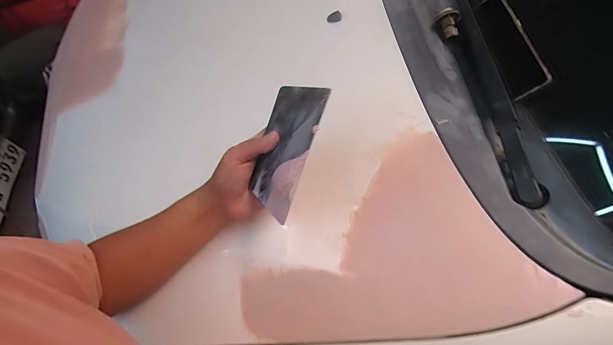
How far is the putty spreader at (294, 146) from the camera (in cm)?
35.7
